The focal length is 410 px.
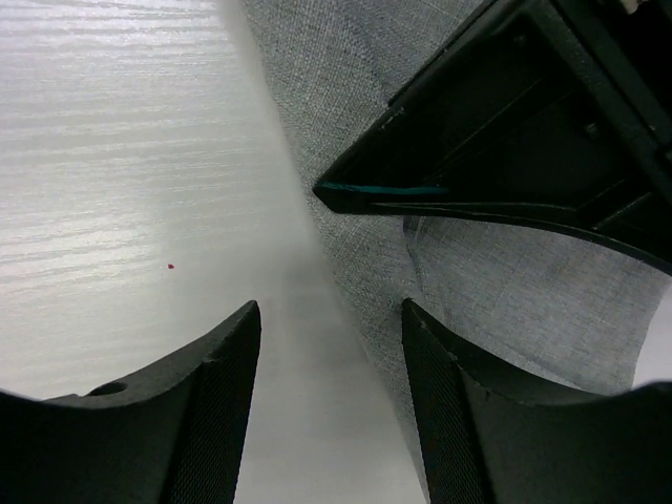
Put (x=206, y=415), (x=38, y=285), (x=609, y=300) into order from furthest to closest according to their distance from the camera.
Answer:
(x=609, y=300)
(x=38, y=285)
(x=206, y=415)

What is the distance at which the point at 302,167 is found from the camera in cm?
15.7

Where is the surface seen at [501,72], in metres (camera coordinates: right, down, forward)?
(0.042, -0.045, 0.102)

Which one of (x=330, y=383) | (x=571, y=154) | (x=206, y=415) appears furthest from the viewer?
(x=330, y=383)

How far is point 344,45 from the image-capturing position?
147mm

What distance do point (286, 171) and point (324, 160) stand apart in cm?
1.5

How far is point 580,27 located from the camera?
87mm

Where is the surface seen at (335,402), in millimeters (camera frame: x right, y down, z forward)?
(1, 67, 185)

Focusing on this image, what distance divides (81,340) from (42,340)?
0.041 ft

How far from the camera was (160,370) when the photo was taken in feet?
0.291

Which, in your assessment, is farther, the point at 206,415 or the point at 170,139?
the point at 170,139

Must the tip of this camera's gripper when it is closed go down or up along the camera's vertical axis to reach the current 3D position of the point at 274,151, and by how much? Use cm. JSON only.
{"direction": "up", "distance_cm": 5.9}

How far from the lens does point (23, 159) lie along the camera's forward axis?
0.133 meters

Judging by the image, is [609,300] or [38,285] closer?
[38,285]

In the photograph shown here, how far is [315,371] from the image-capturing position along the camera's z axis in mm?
178

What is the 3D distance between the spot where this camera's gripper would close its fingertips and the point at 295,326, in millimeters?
28

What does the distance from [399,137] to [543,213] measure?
4.8cm

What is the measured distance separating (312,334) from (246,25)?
120 mm

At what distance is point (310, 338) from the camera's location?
17.4cm

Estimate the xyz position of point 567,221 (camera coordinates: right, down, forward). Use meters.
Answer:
(0.067, -0.009, 0.117)

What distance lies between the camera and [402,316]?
0.157 metres

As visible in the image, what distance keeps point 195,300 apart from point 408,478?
140mm

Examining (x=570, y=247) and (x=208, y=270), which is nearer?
(x=208, y=270)

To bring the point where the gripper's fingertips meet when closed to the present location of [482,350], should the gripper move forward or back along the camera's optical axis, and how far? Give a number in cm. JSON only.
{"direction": "back", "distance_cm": 4.8}

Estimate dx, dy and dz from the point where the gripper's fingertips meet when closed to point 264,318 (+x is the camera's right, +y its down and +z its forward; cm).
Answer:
(-2.6, 0.6, 1.8)

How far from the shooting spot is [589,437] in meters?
0.046

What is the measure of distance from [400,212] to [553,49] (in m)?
0.061
